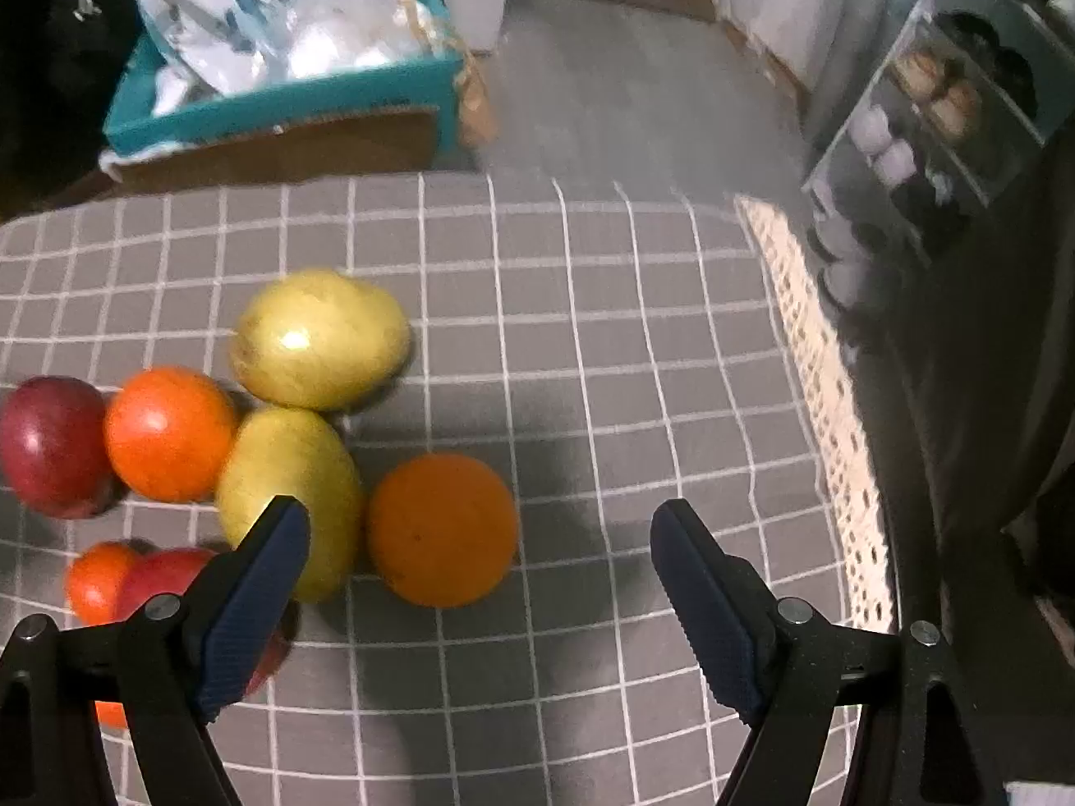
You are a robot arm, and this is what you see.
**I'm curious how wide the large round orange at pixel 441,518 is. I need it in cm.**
Something like 5.8cm.

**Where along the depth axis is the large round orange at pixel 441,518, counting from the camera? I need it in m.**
The depth is 0.181m.

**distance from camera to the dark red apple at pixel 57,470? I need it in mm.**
It's 163mm away.

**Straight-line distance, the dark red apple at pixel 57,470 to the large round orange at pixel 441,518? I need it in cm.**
Somewhere around 17.3cm.

